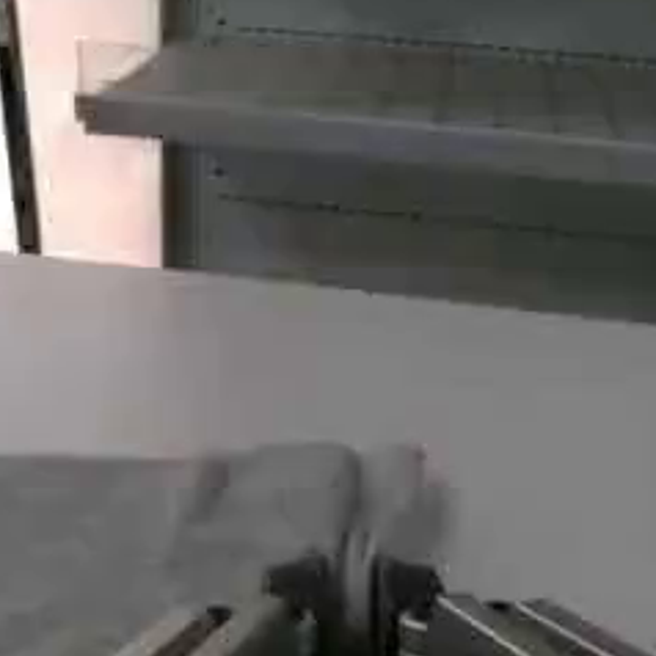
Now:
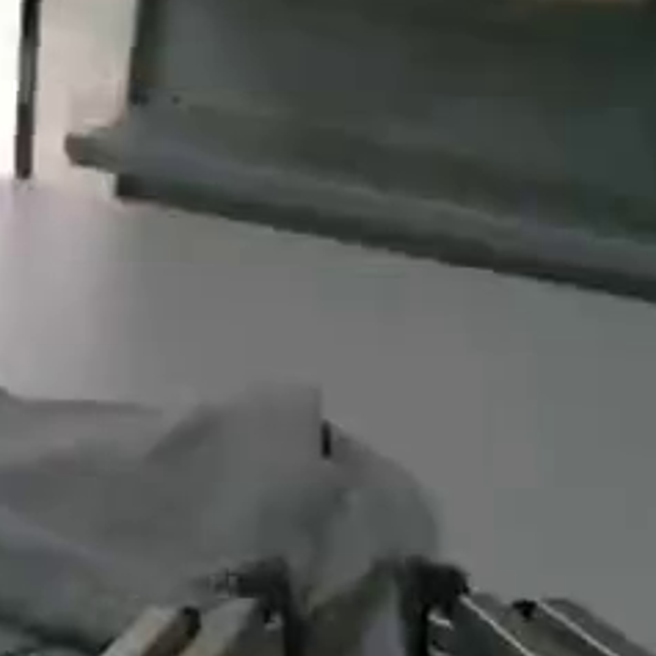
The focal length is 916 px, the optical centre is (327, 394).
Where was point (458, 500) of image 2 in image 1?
out of view
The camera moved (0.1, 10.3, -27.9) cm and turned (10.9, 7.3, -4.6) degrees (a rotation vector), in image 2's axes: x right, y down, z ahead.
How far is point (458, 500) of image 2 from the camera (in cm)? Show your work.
Same point in image 1: out of view, so can't triangulate
Depth ≈ 32.5 cm
